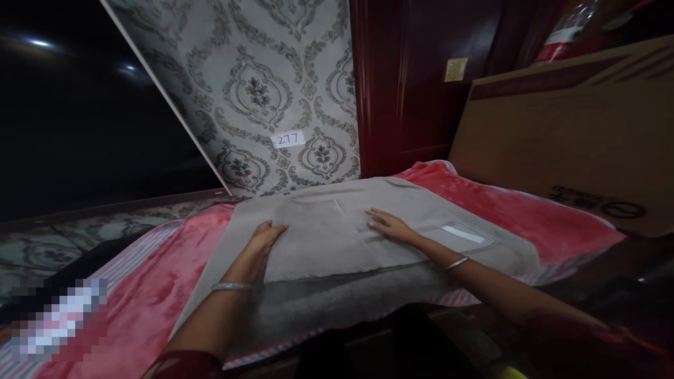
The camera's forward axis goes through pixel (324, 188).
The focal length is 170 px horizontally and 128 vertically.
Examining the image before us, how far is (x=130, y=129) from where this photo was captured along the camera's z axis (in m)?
1.791

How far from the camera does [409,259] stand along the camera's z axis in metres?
0.399

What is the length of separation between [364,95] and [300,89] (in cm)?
23.7

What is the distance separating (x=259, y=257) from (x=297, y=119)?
61.1cm

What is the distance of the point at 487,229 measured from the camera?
461 mm

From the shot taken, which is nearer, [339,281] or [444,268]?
[444,268]

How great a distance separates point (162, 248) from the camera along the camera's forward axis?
0.560 m

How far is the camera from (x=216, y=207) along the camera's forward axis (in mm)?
738

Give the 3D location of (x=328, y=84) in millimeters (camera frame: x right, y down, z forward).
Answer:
(13, -492, 604)

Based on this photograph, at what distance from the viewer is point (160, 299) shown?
1.286 ft

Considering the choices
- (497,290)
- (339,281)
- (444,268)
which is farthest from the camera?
(339,281)

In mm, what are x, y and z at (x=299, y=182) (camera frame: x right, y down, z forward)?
(-118, -47, 807)

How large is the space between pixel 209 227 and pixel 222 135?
0.448 m

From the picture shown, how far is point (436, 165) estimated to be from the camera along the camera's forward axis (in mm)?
836

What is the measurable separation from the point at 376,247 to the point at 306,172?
1.688 ft

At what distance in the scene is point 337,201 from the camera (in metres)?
0.664

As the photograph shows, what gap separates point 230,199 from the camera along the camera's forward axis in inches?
30.49

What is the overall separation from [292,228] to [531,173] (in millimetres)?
761

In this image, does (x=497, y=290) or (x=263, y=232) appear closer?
(x=497, y=290)

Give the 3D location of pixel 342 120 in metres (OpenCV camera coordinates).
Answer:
(0.073, -0.370, 0.687)

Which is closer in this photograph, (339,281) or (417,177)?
(339,281)

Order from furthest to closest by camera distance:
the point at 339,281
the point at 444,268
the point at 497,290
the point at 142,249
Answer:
the point at 142,249 > the point at 339,281 > the point at 444,268 > the point at 497,290

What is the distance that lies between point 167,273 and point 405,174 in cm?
97.8
